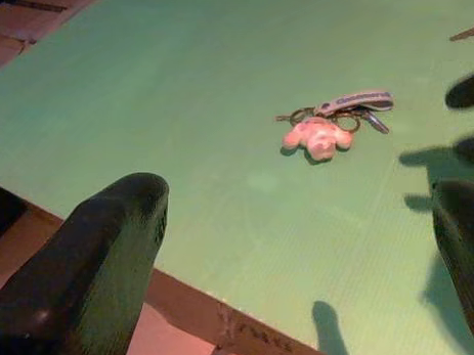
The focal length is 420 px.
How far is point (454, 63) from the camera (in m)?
0.381
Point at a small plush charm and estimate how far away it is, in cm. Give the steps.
Location: (317, 134)
Edges: (293, 129), (344, 149)
Apparent size = sqrt((344 - 293)^2 + (149 - 129)^2) = 55 px
Physical size ≈ 4.4 cm
Distance = focal length * physical size / apparent size = 420 * 4.4 / 55 = 33.6 cm
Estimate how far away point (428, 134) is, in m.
0.331
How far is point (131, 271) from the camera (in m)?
0.079
